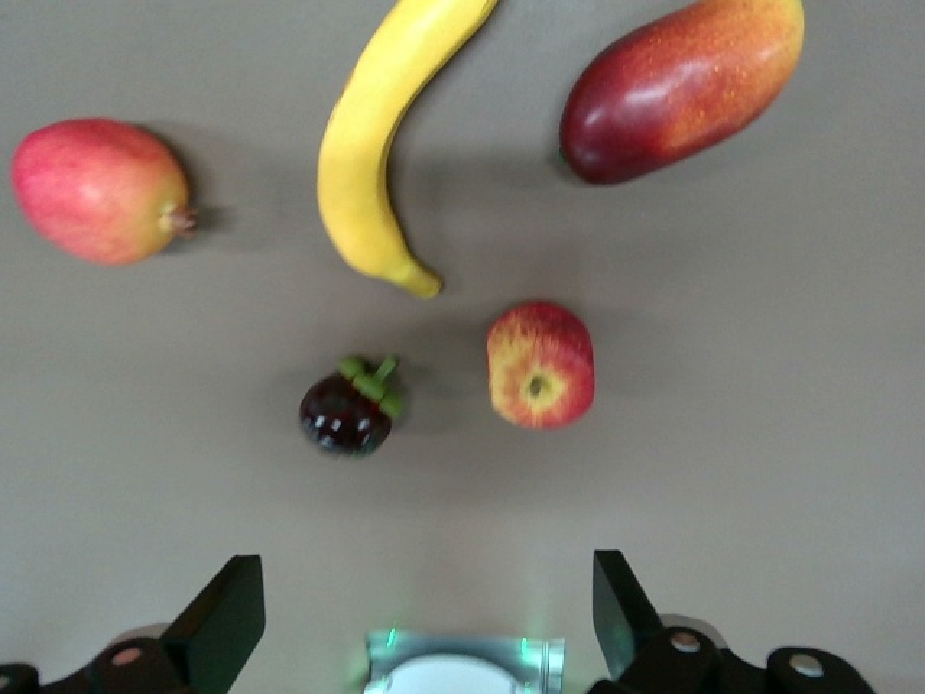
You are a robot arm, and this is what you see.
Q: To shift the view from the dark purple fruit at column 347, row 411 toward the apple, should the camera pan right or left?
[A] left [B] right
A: B
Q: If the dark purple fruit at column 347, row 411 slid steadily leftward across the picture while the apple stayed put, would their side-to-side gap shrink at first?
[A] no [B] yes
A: A
